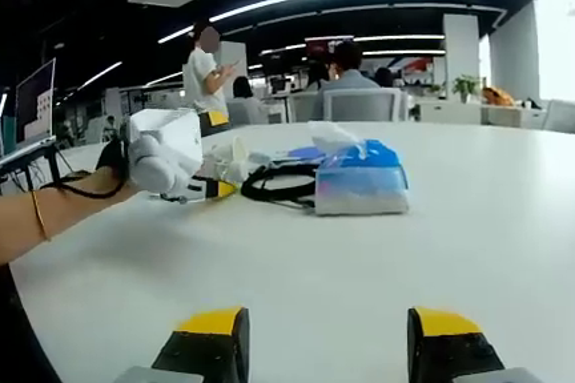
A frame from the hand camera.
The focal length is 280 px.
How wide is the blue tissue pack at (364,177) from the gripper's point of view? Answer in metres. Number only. 0.096
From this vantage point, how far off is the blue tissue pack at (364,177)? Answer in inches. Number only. 11.6
